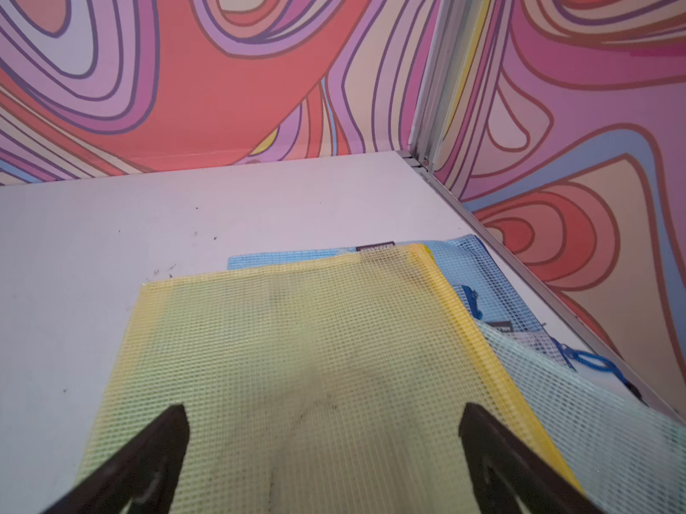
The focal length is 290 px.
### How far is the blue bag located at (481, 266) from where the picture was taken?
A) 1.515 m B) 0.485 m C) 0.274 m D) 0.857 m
C)

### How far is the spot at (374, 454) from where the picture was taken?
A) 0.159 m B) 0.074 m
A)

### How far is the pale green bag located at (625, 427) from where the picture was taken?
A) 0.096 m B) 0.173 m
B)

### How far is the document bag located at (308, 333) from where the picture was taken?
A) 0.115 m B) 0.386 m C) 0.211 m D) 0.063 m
C)

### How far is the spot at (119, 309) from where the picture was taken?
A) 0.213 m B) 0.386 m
A)

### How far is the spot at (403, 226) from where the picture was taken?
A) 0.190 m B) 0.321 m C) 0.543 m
B)

